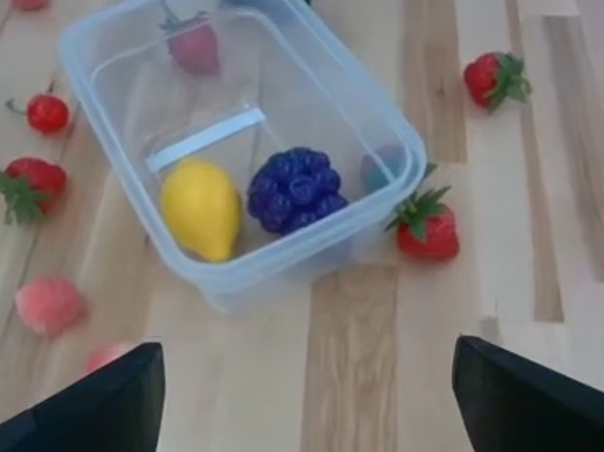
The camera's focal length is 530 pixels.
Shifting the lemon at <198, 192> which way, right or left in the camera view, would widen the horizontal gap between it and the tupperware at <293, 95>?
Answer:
left
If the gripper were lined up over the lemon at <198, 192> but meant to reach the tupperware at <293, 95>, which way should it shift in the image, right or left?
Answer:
right
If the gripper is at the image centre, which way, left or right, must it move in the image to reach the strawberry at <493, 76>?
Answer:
right
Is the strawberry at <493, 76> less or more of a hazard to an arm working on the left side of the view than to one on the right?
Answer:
less
